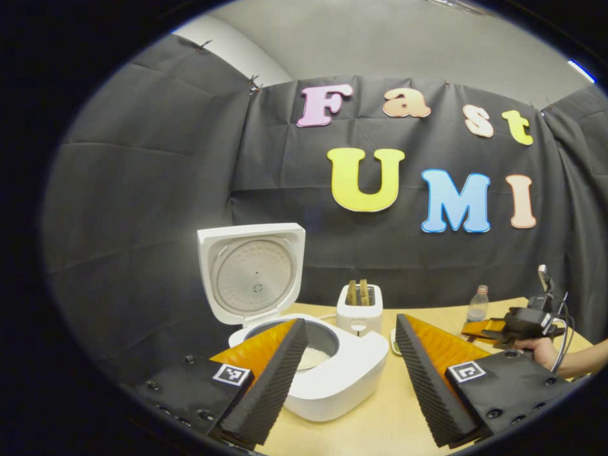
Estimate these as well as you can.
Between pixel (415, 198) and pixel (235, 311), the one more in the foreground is pixel (235, 311).
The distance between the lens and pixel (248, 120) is 1025 millimetres.
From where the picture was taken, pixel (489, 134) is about 631 millimetres away.
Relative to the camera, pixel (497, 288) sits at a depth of 647 millimetres.
